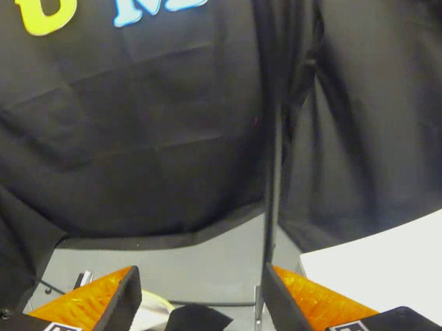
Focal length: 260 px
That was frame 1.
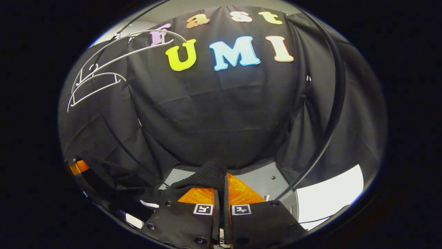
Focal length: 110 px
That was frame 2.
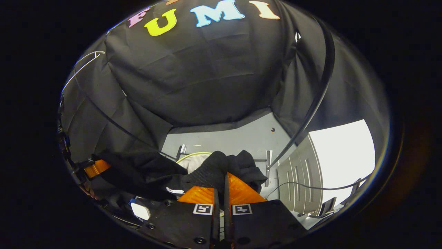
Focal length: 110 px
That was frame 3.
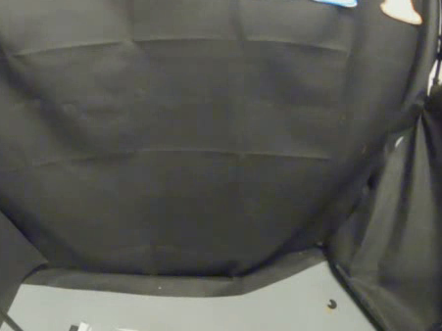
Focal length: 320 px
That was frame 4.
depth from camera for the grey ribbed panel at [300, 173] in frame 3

0.325 meters

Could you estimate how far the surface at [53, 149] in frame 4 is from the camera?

0.775 meters

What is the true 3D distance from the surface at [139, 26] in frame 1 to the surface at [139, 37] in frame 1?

0.047 meters

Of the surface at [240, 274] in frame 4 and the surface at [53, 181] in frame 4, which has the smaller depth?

the surface at [53, 181] in frame 4

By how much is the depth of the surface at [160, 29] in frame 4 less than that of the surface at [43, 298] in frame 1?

0.130 meters

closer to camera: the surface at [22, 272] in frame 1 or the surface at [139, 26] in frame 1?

the surface at [139, 26] in frame 1

